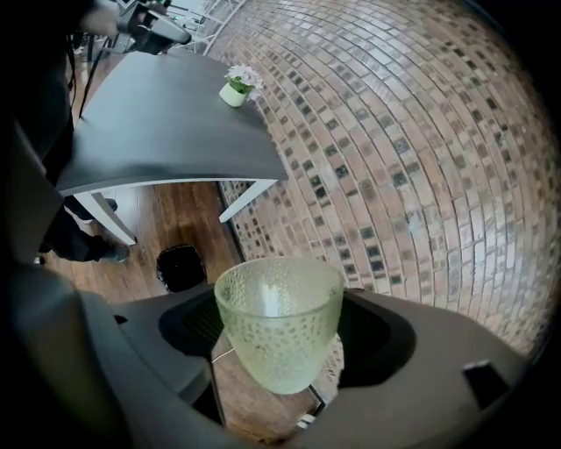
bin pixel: (181, 267)
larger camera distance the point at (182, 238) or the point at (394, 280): the point at (182, 238)
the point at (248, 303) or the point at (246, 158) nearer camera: the point at (248, 303)
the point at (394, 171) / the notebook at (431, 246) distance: can't see any notebook
